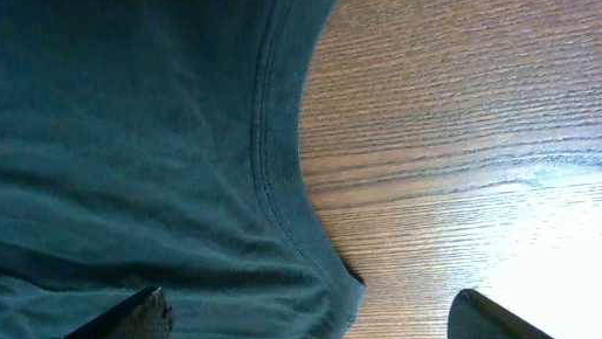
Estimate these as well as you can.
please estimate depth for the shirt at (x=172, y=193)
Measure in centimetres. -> 21.2 cm
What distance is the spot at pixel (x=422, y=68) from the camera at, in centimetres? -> 17.1 cm
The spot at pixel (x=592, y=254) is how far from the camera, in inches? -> 7.1 in
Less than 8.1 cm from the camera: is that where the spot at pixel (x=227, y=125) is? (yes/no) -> no
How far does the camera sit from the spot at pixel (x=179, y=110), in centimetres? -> 19.7 cm
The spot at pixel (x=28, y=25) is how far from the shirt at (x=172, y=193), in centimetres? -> 11.3 cm
